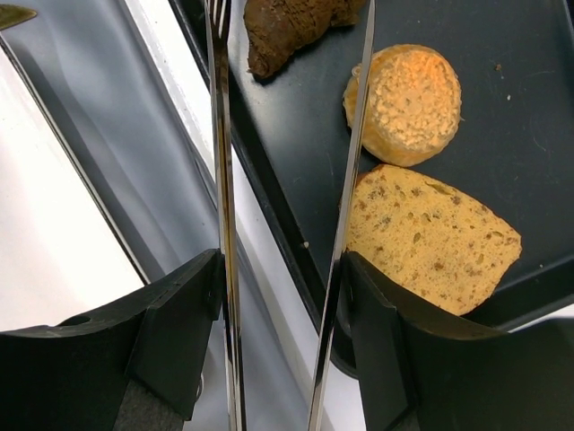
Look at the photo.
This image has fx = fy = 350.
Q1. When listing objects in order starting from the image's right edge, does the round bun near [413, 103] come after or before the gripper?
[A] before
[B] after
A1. [A] before

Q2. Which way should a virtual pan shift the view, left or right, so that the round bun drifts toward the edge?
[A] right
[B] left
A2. [B] left

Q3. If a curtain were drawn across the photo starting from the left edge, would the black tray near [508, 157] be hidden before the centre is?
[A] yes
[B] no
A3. [B] no

